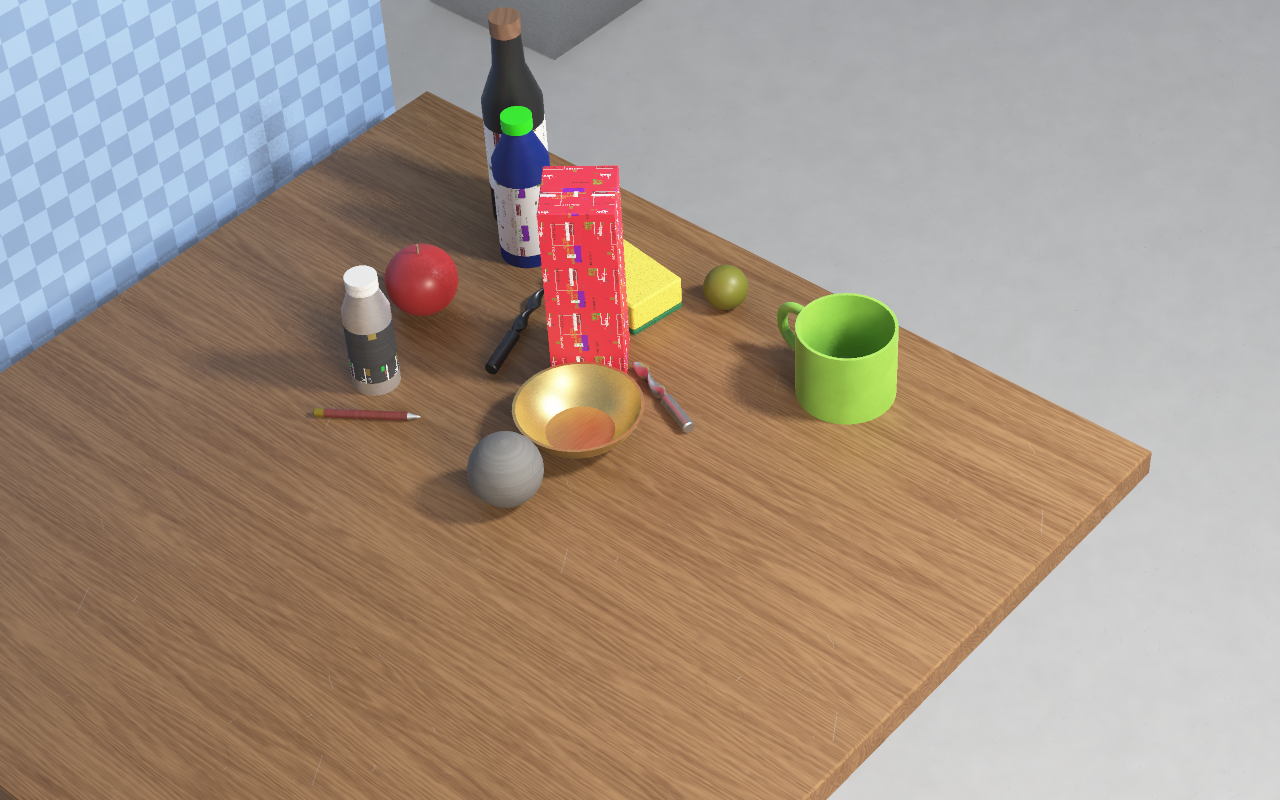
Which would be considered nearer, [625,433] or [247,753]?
[247,753]

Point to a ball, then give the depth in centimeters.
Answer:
(505,469), 205.9 centimeters

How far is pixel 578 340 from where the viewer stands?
2174mm

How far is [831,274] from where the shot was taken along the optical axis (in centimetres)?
375.3

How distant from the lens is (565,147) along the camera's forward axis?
13.214ft

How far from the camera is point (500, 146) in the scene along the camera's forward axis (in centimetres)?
227.1

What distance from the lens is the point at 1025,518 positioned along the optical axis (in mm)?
2067

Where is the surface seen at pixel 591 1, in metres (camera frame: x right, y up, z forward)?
(-0.085, 0.698, 4.220)

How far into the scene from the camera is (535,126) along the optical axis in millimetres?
2318

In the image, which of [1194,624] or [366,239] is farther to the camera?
[1194,624]

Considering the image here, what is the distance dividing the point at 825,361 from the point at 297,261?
0.57 meters

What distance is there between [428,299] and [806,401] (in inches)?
14.69

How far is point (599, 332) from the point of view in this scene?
2167mm

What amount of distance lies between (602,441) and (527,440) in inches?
3.82

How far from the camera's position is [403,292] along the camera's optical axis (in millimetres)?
2261

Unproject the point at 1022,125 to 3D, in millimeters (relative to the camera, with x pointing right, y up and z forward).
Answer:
(637, 457, 4015)

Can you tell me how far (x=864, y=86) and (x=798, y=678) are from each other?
91.12 inches
